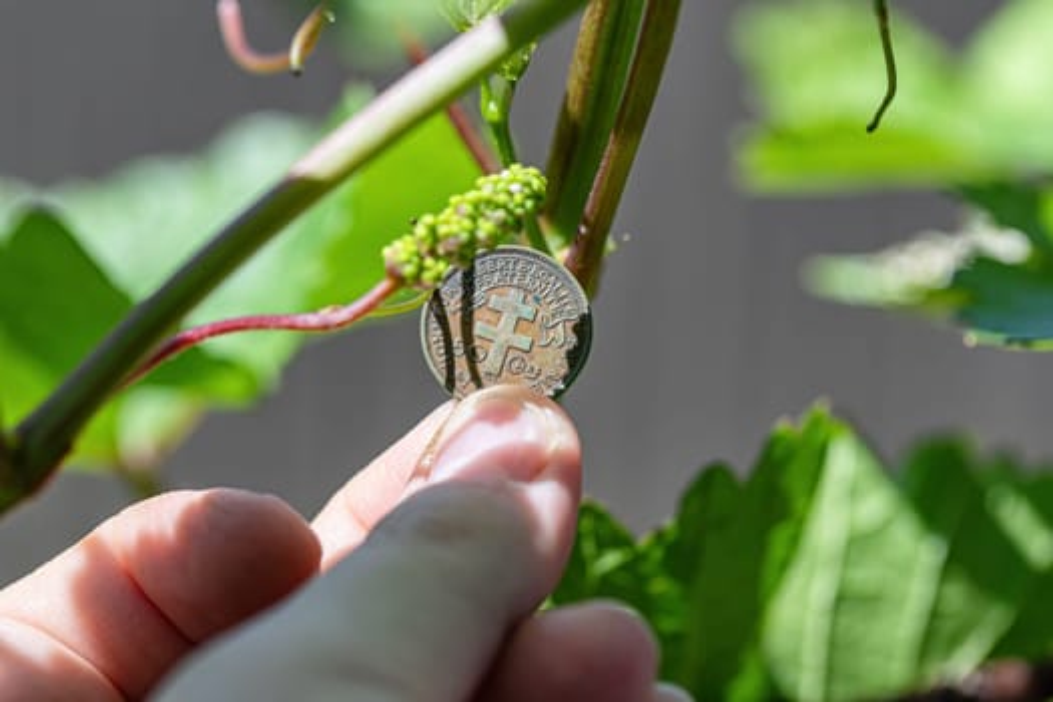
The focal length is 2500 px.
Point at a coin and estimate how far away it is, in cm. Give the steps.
Location: (508, 323)
Edge pixels: (422, 335), (590, 313)
Size in the image = √((590 − 422)² + (335 − 313)²) = 169 px
Real size ≈ 2.0 cm
Distance from the camera = focal length × real size ÷ size in the image = 2500 × 2.0 ÷ 169 = 29.6 cm
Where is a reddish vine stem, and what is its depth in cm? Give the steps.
Location: (271, 323)
Edge pixels: (125, 382), (400, 285)
Size in the image = √((400 − 125)² + (382 − 285)²) = 292 px
Real size ≈ 3.3 cm
Distance from the camera = focal length × real size ÷ size in the image = 2500 × 3.3 ÷ 292 = 28.3 cm
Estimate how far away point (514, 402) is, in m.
0.29
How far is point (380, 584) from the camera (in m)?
0.26
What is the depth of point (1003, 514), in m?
0.38
